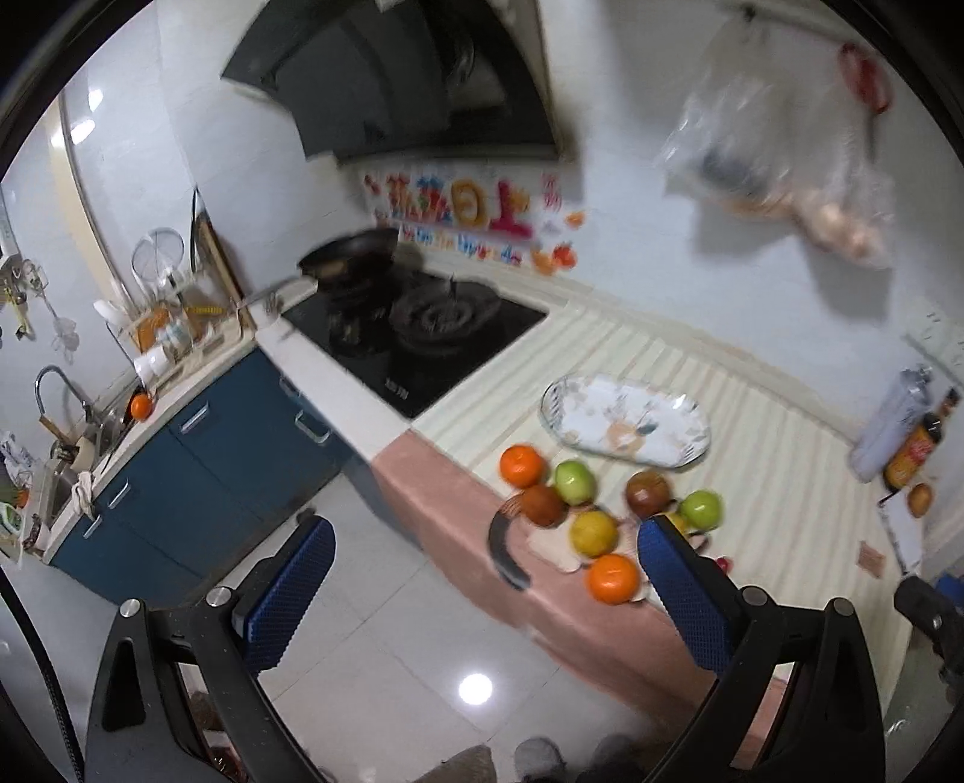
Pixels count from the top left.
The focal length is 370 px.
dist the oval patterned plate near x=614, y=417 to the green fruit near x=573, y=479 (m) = 0.17
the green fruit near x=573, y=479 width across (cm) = 5
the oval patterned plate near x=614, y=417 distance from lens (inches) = 23
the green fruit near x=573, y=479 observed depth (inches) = 18
